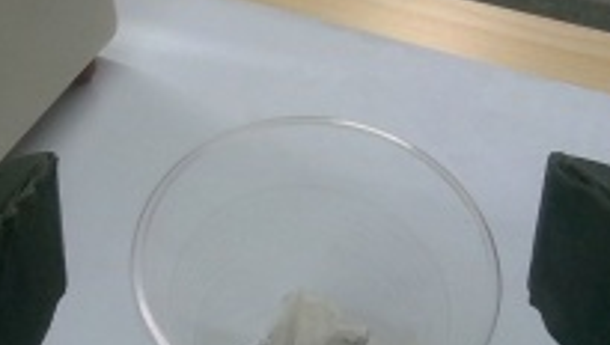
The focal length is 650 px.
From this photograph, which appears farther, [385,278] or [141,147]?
[141,147]

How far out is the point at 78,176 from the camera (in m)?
0.250

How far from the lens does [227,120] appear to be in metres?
0.275

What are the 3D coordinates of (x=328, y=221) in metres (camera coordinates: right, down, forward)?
(0.005, 0.012, 0.164)

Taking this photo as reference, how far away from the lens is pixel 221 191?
0.148m

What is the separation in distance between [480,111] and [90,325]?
183 millimetres

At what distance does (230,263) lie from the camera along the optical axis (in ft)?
0.542

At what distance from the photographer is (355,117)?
28.1cm

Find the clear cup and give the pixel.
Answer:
(319, 278)

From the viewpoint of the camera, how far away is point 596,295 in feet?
0.284

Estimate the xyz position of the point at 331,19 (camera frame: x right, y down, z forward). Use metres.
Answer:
(0.014, -0.083, 0.349)

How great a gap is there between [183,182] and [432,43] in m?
0.233

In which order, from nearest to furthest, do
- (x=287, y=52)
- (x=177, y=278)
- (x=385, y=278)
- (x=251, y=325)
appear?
(x=177, y=278) < (x=385, y=278) < (x=251, y=325) < (x=287, y=52)

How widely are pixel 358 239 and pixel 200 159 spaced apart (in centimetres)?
4.7

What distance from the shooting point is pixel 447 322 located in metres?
0.143

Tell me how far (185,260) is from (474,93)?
189 millimetres

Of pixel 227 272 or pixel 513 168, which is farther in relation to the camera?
pixel 513 168

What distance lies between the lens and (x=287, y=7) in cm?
35.3
